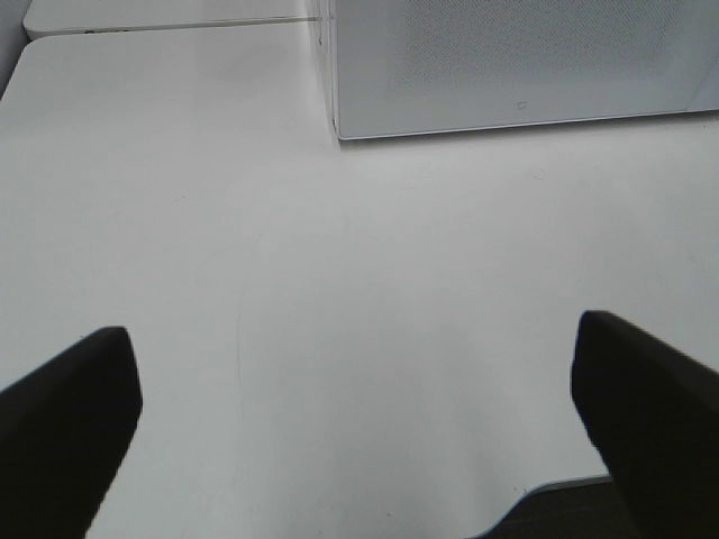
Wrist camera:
Prompt: How far is the microwave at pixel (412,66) from the end of the gripper fingers?
Response: ~40.4 cm

